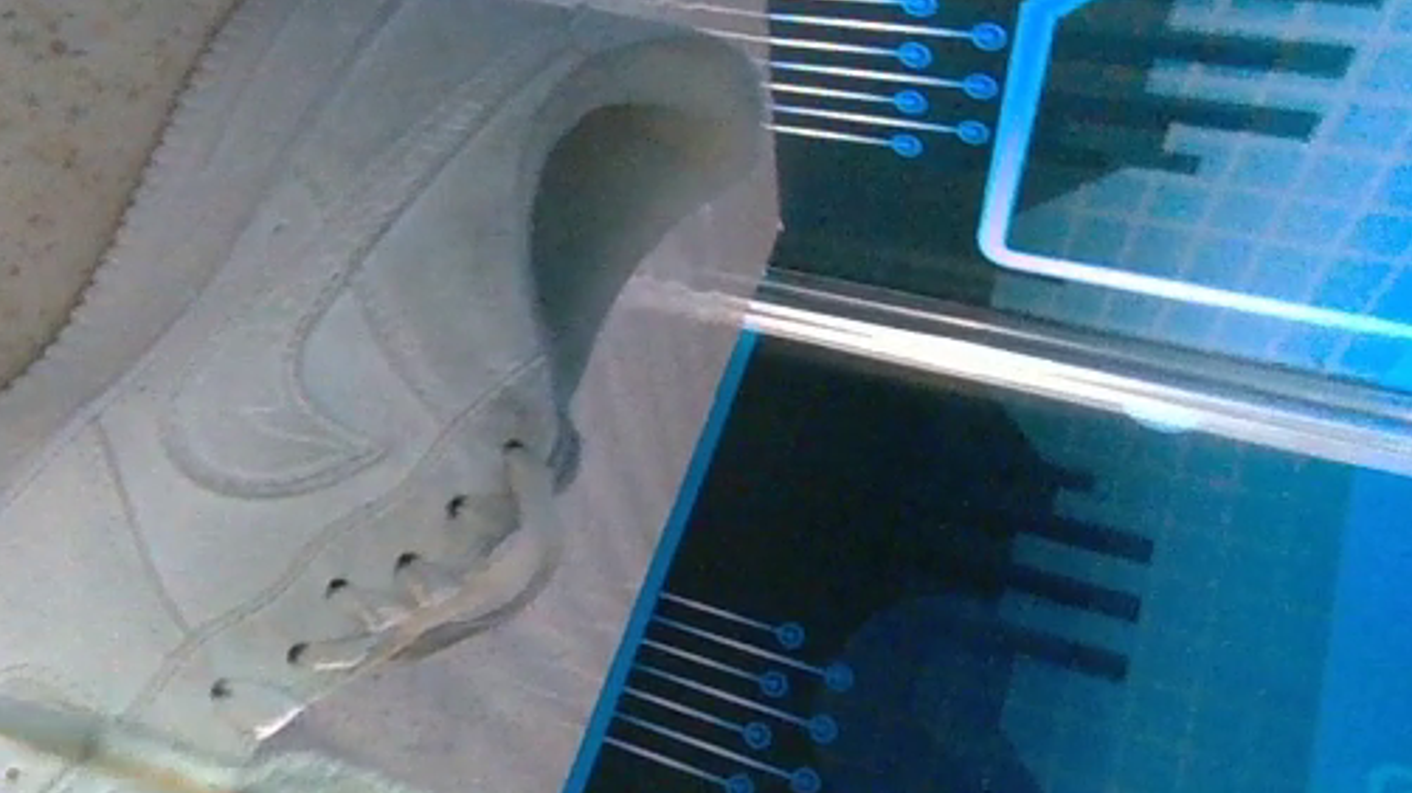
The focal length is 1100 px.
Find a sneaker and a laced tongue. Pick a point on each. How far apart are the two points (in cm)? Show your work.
Sneaker: pixel (279, 471), depth ≈ 18.7 cm
Laced tongue: pixel (434, 603), depth ≈ 20.0 cm
Offset in the image plane ≈ 3.5 cm
Depth offset = 20.0 - 18.7 = 1.3 cm
Distance = √(offset in the image plane² + depth offset²) = √(3.5² + 1.3²) = 3.7 cm
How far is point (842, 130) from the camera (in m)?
0.703
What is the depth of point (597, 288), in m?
0.261
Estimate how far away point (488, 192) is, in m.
0.206
